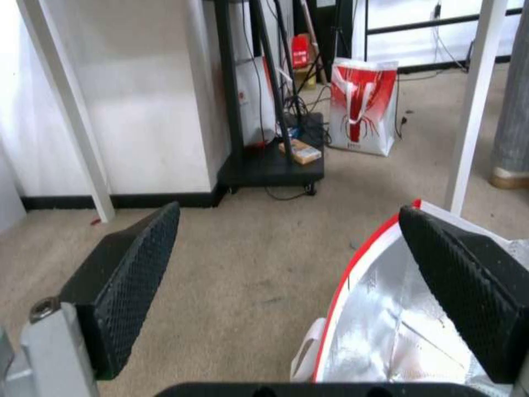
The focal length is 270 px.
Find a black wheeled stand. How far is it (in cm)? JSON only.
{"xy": [248, 167], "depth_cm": 109.5}
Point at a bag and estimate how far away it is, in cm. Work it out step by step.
Pixel: (362, 90)
Edge pixels: (330, 105), (395, 108)
Size in pixels = sqrt((395 - 330)^2 + (108 - 105)^2) = 65 px
Physical size ≈ 28.8 cm
Distance = focal length * physical size / size in pixels = 270 * 28.8 / 65 = 119.6 cm
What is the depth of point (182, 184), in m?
1.04
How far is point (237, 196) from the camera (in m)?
1.09
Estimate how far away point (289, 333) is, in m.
0.58
